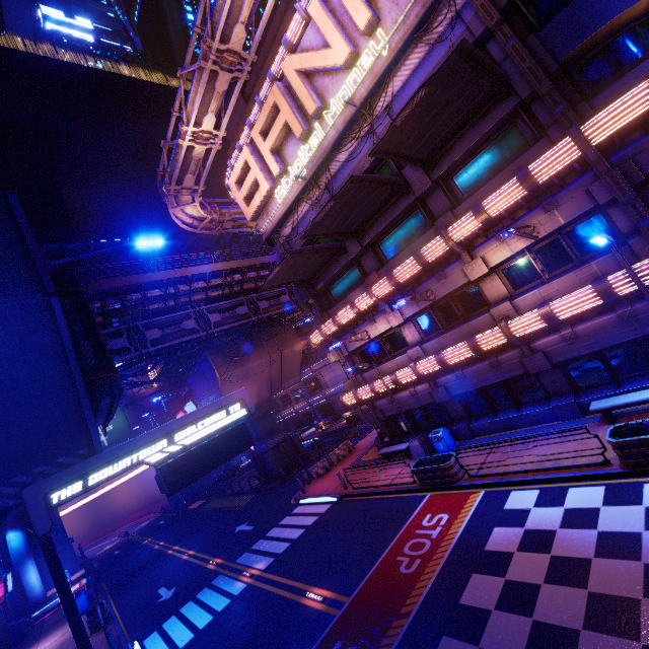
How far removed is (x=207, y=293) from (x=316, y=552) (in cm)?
2082

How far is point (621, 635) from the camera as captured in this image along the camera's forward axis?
19.0 feet

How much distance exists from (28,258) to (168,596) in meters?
20.4

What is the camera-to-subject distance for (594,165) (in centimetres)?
1082

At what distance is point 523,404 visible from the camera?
49.5 ft

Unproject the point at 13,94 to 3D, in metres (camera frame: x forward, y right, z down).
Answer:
(52.25, -50.05, -36.98)

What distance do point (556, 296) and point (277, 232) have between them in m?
16.5

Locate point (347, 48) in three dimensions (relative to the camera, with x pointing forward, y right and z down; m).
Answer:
(14.06, 0.99, -11.98)

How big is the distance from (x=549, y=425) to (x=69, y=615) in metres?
16.4

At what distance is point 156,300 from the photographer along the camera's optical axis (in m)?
24.8

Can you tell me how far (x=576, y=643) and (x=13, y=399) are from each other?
1226cm

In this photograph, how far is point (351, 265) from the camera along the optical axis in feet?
65.3

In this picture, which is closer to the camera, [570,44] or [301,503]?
[570,44]

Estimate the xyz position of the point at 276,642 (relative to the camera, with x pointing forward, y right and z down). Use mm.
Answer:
(10242, -1520, 10034)

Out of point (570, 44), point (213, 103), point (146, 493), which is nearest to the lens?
point (570, 44)

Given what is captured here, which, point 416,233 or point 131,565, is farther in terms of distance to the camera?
point 131,565

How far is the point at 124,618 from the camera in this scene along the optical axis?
61.6 ft

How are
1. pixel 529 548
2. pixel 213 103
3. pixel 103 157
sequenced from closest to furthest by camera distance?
pixel 529 548
pixel 213 103
pixel 103 157

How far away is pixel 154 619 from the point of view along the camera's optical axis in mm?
16516

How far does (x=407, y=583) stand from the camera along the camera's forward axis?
9.71 metres

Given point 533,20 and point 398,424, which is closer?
point 533,20

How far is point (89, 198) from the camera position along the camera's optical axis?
244ft

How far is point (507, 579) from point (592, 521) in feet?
8.86
